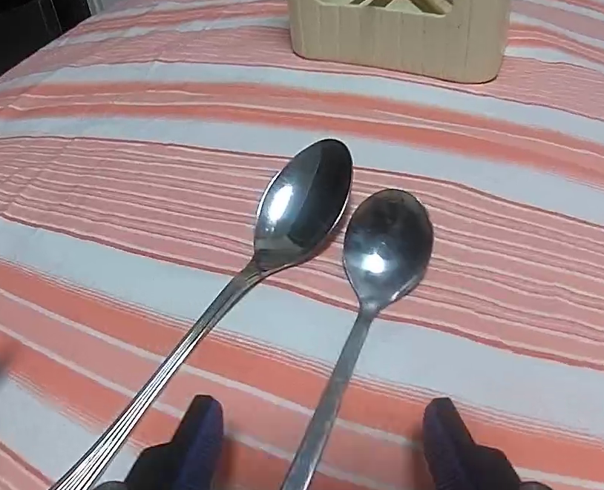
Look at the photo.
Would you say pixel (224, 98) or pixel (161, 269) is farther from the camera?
In terms of distance to the camera, between pixel (224, 98) and pixel (161, 269) the larger belongs to pixel (224, 98).
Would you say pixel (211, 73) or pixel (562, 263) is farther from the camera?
In terms of distance to the camera, between pixel (211, 73) and pixel (562, 263) the larger belongs to pixel (211, 73).
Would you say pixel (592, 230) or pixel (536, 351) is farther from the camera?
In terms of distance to the camera, between pixel (592, 230) and pixel (536, 351) the larger belongs to pixel (592, 230).
